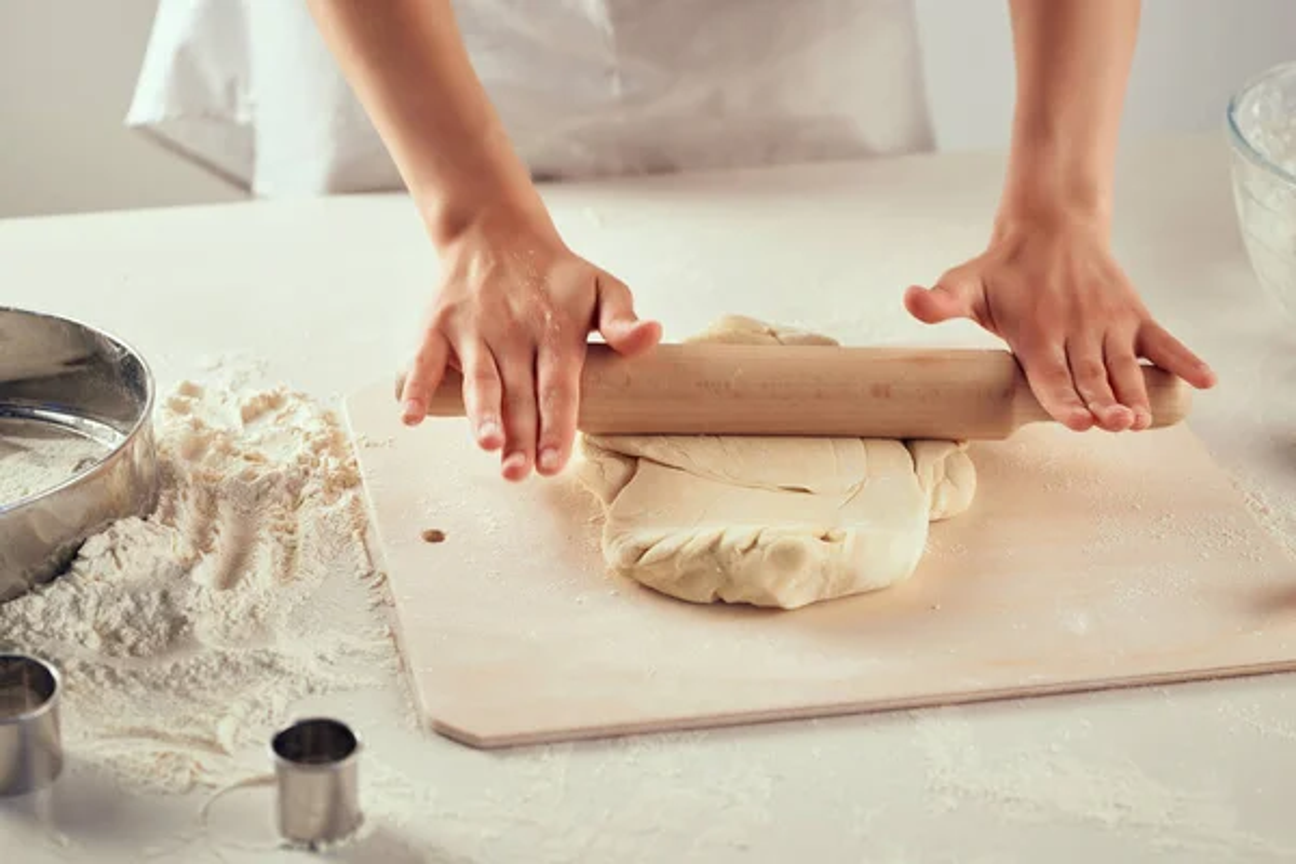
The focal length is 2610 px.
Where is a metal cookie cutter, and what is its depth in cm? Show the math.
Position in the image: (318, 780)
Edge pixels: (314, 718), (320, 843)
Apparent size = √((320 - 314)² + (843 - 718)²) = 125 px
True size ≈ 5.6 cm
Depth = focal length × true size / apparent size = 2610 × 5.6 / 125 = 116.9 cm
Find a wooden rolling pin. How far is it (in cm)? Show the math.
Position in the image: (819, 389)
Edge pixels: (437, 389), (1189, 396)
Apparent size = √((1189 - 437)² + (396 - 389)²) = 752 px
True size ≈ 40.5 cm
Depth = focal length × true size / apparent size = 2610 × 40.5 / 752 = 140.6 cm
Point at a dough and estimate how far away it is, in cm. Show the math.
Position in the image: (770, 506)
Edge pixels: (605, 506), (968, 502)
Apparent size = √((968 - 605)² + (506 - 502)²) = 363 px
True size ≈ 19.0 cm
Depth = focal length × true size / apparent size = 2610 × 19.0 / 363 = 136.6 cm
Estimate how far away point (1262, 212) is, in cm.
157.3
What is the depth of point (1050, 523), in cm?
141.2
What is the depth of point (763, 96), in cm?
179.3
